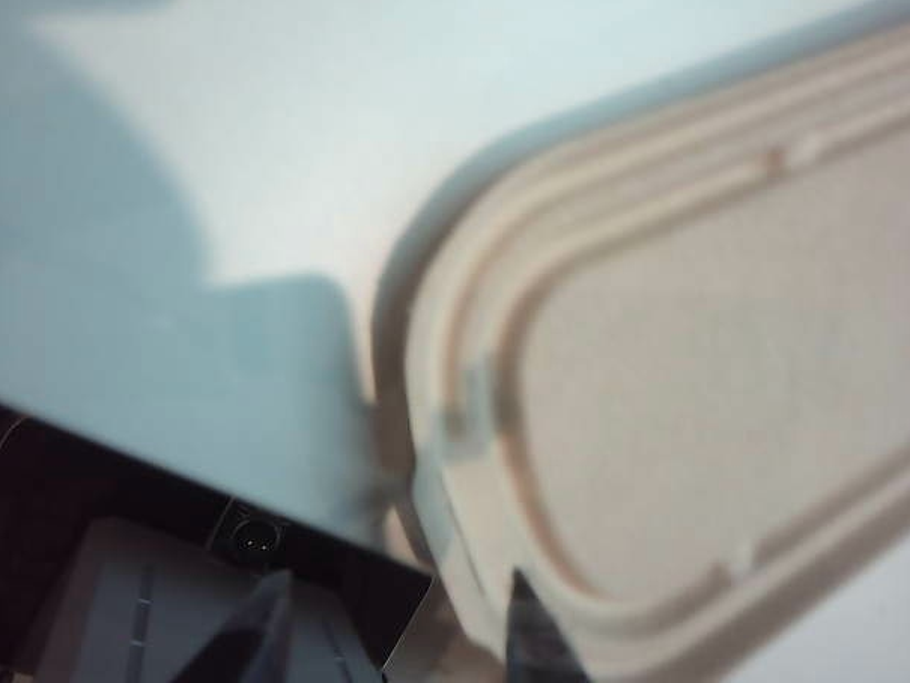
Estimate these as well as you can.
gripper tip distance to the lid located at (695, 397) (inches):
4
